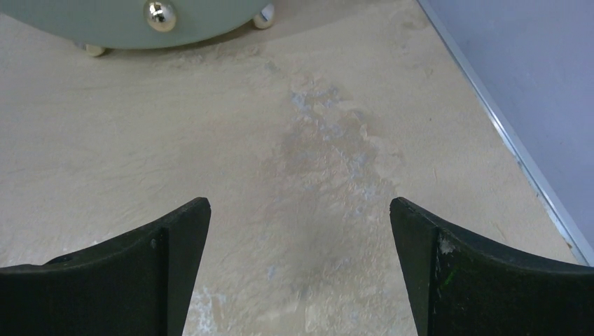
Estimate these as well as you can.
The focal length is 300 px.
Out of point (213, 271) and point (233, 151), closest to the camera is point (213, 271).
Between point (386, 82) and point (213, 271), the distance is 21.2cm.
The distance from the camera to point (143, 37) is 23.7cm.
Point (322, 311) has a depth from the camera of 20.4cm.
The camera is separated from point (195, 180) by 23.3cm.
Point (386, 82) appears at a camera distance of 27.1cm.
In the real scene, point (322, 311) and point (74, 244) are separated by 18.2cm, point to point.
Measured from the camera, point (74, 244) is 21.3cm away.
